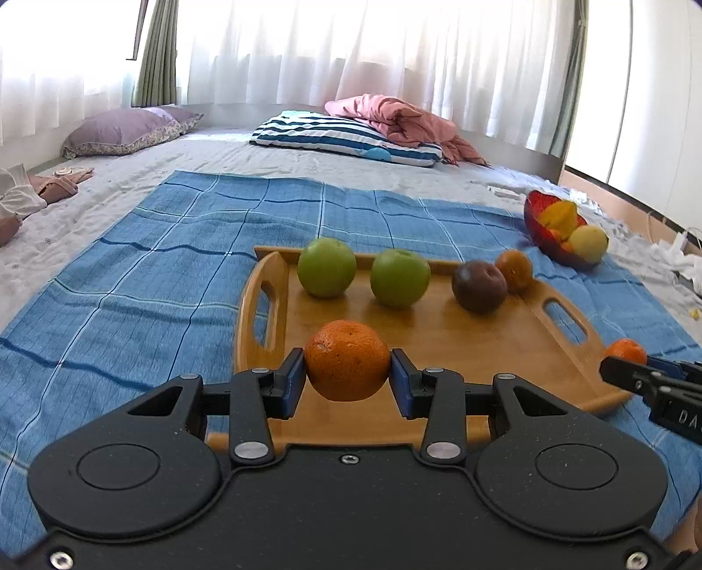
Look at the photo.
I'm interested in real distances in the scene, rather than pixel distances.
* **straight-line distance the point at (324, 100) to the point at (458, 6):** 91 cm.
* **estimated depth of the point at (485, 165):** 145 cm.
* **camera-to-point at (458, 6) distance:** 120 cm.
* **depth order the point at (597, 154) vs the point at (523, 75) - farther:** The point at (523, 75).
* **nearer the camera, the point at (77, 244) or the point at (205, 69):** The point at (77, 244).
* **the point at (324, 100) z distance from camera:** 147 cm.
